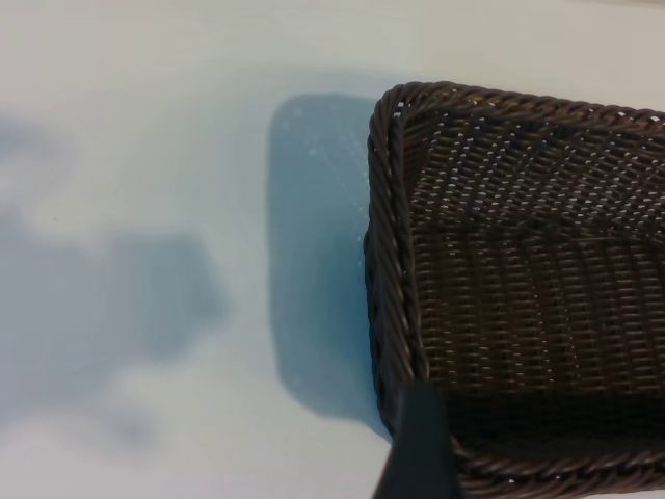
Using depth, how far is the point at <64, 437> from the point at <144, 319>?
It's about 1.9 inches.
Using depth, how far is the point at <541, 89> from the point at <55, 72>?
It's about 10.0 inches.
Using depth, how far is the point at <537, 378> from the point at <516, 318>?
It's about 1.0 inches.
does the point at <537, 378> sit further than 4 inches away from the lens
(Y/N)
Y
